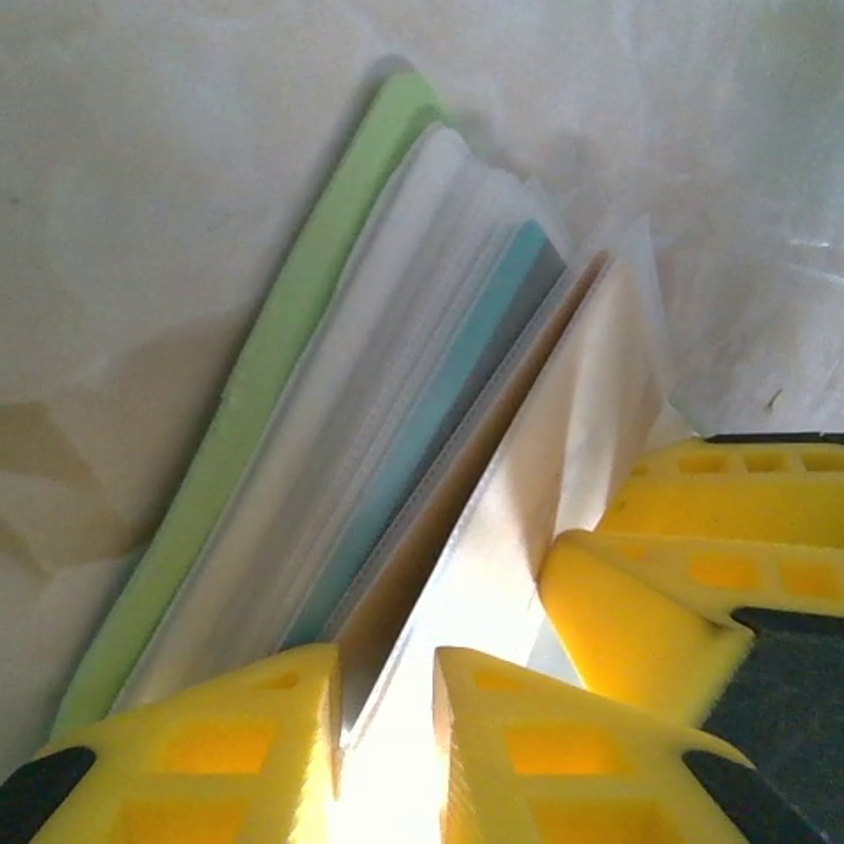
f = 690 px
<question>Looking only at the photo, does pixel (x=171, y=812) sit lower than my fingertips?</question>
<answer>yes</answer>
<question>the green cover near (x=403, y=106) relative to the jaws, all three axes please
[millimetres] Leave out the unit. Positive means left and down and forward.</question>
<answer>[-2, -70, 24]</answer>
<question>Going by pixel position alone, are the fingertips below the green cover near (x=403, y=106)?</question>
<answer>yes</answer>
